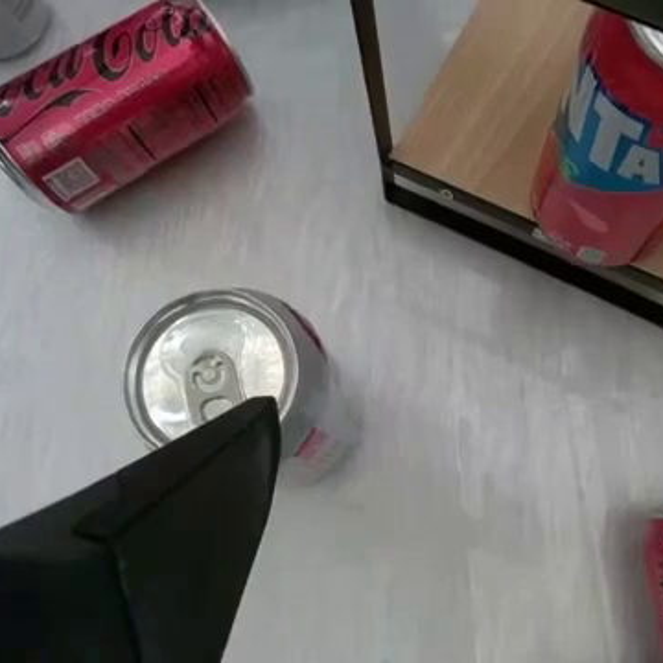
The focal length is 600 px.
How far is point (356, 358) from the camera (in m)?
0.310
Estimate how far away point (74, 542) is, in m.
0.056
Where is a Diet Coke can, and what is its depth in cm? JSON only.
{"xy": [231, 378], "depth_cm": 18.2}
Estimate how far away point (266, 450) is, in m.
0.095
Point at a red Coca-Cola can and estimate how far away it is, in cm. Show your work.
Position in the image: (111, 102)
Endpoints: (4, 170), (227, 40)
Apparent size = √((227 - 4)² + (170 - 40)²) = 258 px
Physical size ≈ 12.0 cm
Depth = focal length · physical size / apparent size = 600 · 12.0 / 258 = 27.9 cm
